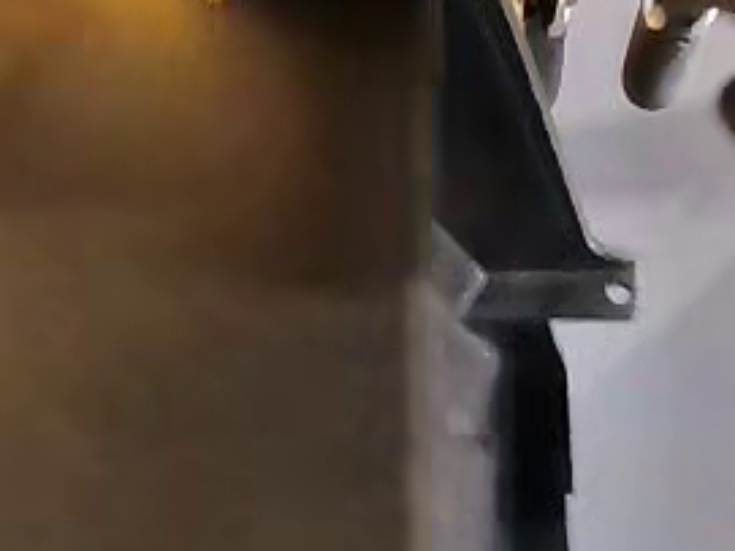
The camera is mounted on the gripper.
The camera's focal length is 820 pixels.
Could you estimate how far pixel 6,470 is from the camera, in mm?
110 mm
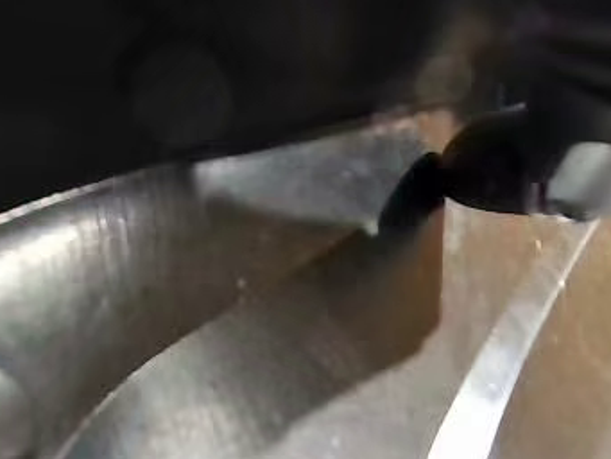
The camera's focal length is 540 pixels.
Could you estimate how far pixel 115,321 is from the camera, in mm?
59 mm
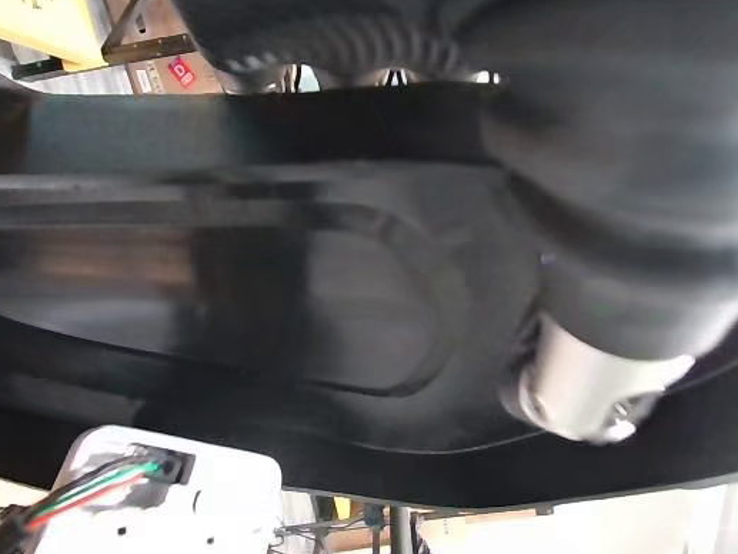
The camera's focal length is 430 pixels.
Could you estimate how far pixel 54,136 is from the camera, in mm?
102 mm
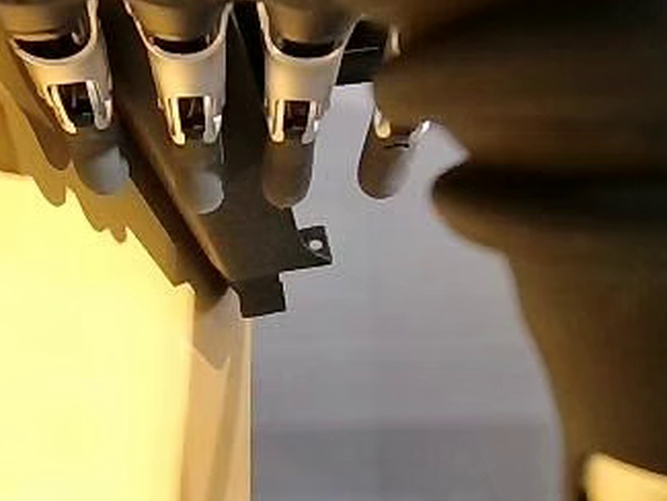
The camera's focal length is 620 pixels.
Could you estimate how far pixel 544,239 is from the camera, in mm?
55 mm
